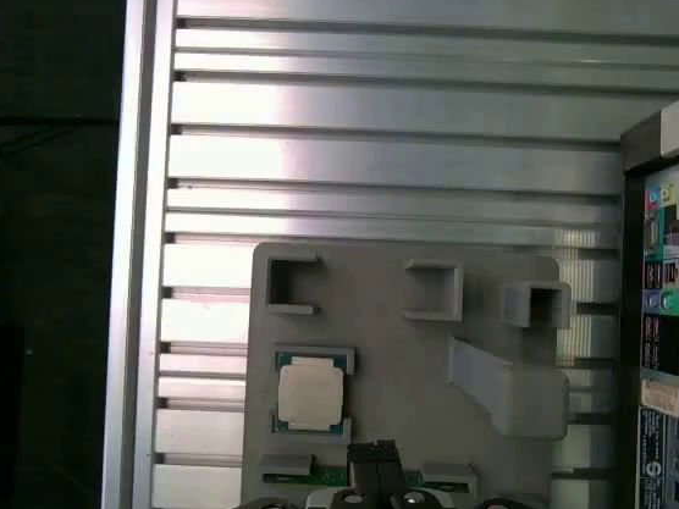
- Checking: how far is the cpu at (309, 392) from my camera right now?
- About 32.3 cm
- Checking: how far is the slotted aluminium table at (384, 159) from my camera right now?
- About 35.6 cm
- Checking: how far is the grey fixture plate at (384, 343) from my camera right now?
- About 34.0 cm
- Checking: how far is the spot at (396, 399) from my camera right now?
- About 33.7 cm
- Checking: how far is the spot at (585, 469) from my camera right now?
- About 33.9 cm
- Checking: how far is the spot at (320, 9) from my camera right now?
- About 36.5 cm
